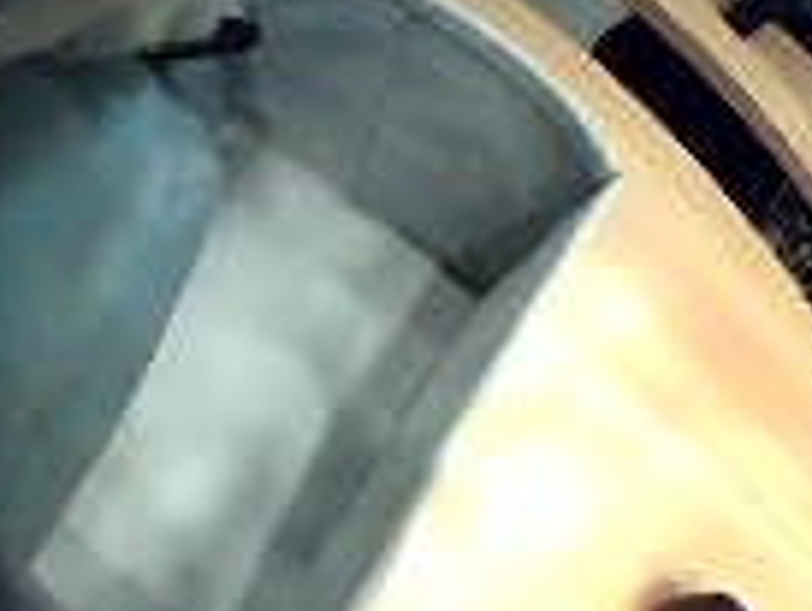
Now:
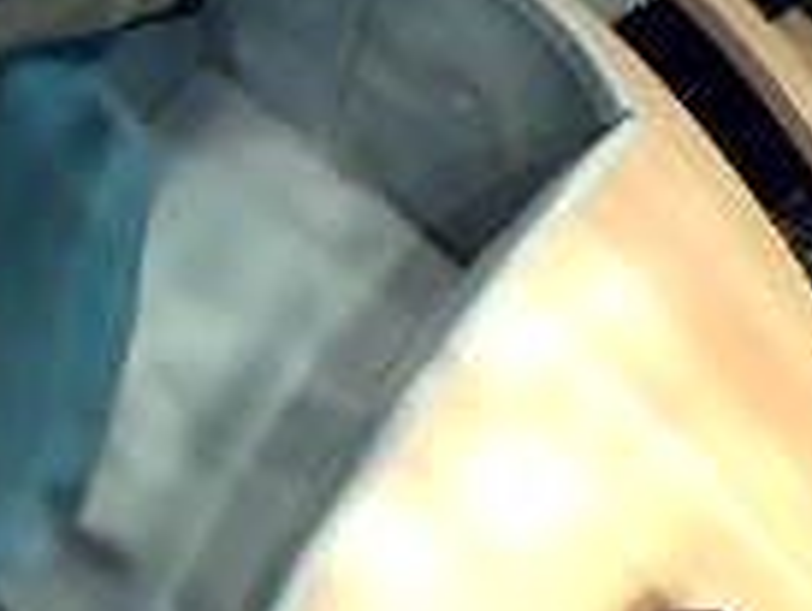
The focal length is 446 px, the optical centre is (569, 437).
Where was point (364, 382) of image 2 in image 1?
[397, 403]
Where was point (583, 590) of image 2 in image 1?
[600, 579]
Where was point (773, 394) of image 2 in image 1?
[766, 391]
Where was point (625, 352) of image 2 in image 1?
[625, 362]
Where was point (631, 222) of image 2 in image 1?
[632, 254]
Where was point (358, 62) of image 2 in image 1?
[376, 124]
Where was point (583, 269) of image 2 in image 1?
[584, 290]
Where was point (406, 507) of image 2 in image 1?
[438, 511]
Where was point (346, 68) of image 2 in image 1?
[365, 128]
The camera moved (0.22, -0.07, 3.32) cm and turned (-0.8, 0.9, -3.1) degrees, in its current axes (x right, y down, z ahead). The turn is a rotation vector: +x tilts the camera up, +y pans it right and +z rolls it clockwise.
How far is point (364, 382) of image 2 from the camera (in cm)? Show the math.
Same point in image 1: (397, 403)
Lens distortion: too large to triangulate
Depth ≈ 21.8 cm
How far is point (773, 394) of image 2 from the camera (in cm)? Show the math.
Same point in image 1: (766, 391)
Lens distortion: too large to triangulate
Depth ≈ 39.9 cm
